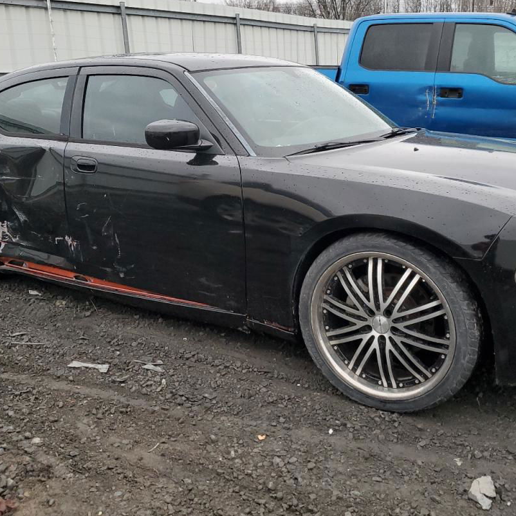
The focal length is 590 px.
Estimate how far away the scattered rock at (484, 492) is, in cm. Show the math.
Opposite edges: (485, 475), (485, 510)
Actual size ≈ 12.8 cm
Size in the image = 510 − 475 = 35 px
Distance = focal length × actual size ÷ size in the image = 590 × 12.8 ÷ 35 = 215.8 cm
